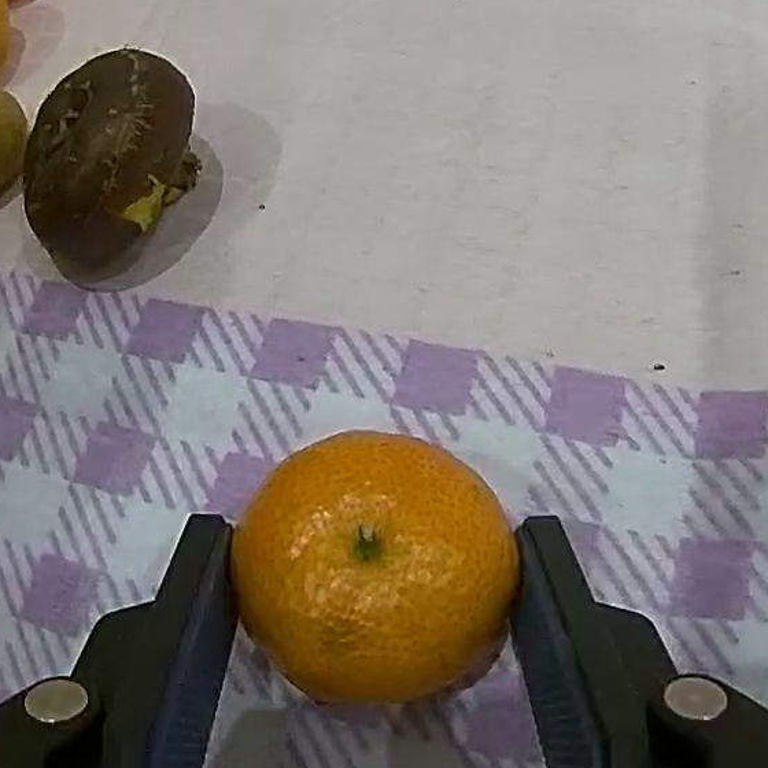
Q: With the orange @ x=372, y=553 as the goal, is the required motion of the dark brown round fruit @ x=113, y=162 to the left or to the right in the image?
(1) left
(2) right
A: (2) right
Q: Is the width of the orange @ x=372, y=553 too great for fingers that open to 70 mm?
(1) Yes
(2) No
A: (2) No
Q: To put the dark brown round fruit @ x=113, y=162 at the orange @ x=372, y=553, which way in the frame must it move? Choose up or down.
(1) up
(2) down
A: (2) down
